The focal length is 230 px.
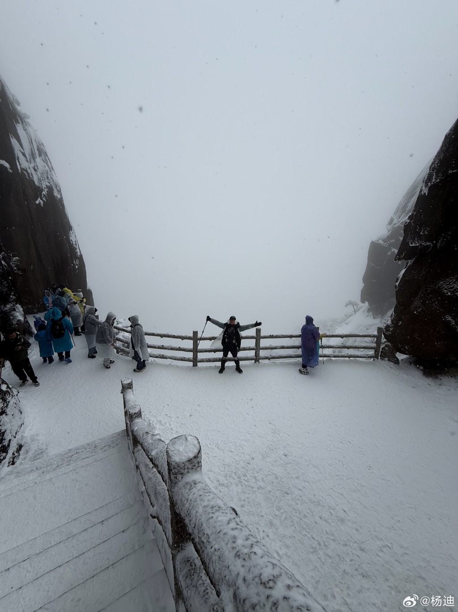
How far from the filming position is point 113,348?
7.03 metres

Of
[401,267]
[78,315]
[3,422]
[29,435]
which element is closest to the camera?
[3,422]

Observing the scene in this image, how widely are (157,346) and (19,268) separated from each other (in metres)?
11.9

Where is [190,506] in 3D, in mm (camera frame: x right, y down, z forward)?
(-227, 1193, 1354)

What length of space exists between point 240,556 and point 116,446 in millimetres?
3131

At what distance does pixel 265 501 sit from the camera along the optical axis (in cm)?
315

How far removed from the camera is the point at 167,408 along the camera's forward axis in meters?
5.07

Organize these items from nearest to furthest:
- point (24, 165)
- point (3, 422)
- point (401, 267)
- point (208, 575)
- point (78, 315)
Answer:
point (208, 575) < point (3, 422) < point (78, 315) < point (24, 165) < point (401, 267)

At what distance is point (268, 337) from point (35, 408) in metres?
6.16

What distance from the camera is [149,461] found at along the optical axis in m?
2.65

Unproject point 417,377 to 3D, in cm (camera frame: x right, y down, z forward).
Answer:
(536, 204, 647)

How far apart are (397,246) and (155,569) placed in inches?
1329

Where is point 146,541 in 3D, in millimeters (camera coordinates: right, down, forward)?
(-773, 2205, 2131)

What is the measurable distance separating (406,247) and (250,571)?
877 cm

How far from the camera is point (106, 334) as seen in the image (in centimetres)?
659

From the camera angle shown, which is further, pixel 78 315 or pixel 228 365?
pixel 78 315

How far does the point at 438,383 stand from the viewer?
6.12 m

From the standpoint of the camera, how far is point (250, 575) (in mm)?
904

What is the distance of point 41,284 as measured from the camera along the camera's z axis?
47.2ft

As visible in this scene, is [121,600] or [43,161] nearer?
[121,600]

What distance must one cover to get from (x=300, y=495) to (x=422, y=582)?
1.35 meters

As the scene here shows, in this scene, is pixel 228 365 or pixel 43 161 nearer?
pixel 228 365

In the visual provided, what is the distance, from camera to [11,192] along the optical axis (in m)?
13.1
